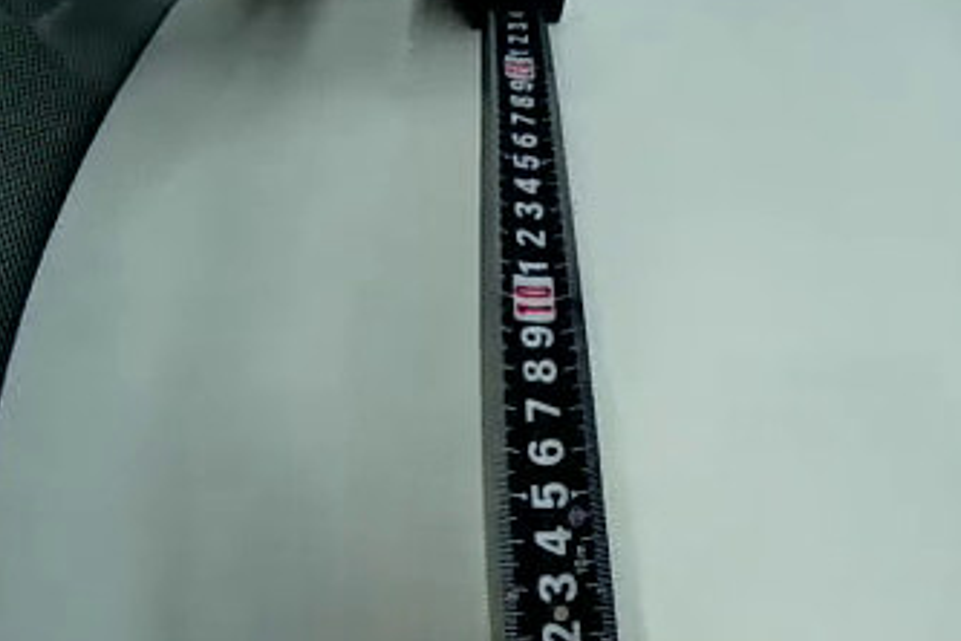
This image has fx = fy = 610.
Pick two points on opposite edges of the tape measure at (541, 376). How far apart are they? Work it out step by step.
Physical size ≈ 2.4 cm
Edge pixels: (486, 382), (587, 372)
Apparent size = sqrt((587 - 486)^2 + (382 - 372)^2) = 101 px
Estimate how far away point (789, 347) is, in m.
0.155
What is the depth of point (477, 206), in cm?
17.5
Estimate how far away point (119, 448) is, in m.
0.150
